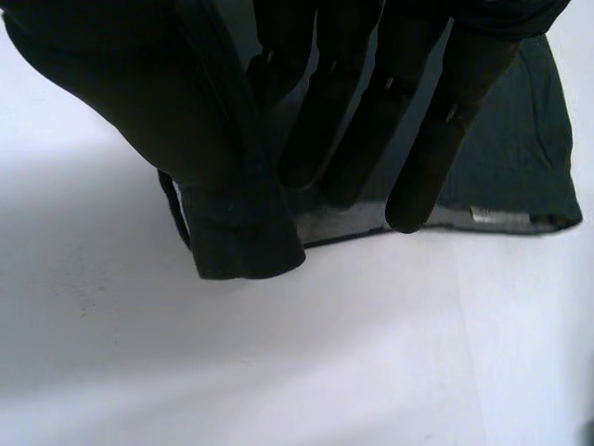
Along the optical axis, the spot at pixel (474, 353) is offset behind the spot at pixel (65, 147) by 0.061 m.
Comparing the spot at pixel (380, 307) and the spot at pixel (38, 329), the more distant object is the spot at pixel (380, 307).
The estimated depth of the spot at pixel (86, 303) from the camera is 0.258 m.
The straight-line distance between the spot at pixel (380, 307) and the spot at pixel (38, 329) is 0.255 m.
The distance from the camera to the spot at pixel (23, 330) comes out to 0.247 m.
